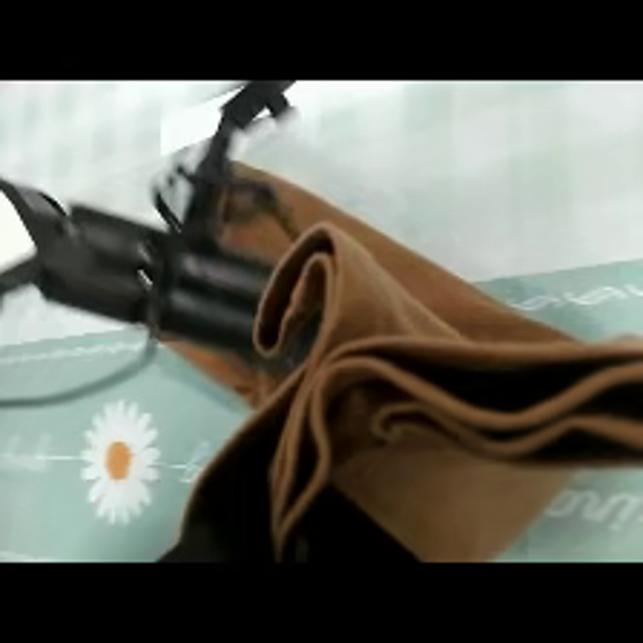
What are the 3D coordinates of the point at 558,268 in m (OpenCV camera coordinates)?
(0.171, -0.055, 0.404)

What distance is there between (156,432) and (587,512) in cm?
38.1

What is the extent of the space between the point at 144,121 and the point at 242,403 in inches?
12.64

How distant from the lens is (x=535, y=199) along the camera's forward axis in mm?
419

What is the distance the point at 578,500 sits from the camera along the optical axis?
379 mm

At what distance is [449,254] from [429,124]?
0.100 metres

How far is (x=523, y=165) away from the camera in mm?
427

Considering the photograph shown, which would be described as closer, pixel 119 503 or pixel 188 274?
pixel 188 274

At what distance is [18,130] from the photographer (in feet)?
2.724

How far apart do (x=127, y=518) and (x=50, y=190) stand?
39.5 centimetres

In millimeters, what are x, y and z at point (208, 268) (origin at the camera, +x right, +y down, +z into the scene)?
(-40, -50, 370)

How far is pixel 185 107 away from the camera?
637 millimetres

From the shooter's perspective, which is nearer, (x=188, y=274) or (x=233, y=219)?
(x=188, y=274)

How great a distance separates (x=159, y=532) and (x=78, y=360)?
0.722ft

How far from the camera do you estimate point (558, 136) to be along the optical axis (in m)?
0.416

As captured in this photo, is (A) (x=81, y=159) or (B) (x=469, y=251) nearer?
(B) (x=469, y=251)

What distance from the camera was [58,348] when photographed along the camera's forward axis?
2.415 ft

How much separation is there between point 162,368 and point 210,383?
6.8 cm

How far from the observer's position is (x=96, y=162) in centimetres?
71.7

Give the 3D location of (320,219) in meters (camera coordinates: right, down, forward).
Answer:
(0.032, -0.107, 0.513)

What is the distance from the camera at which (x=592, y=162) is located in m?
0.400
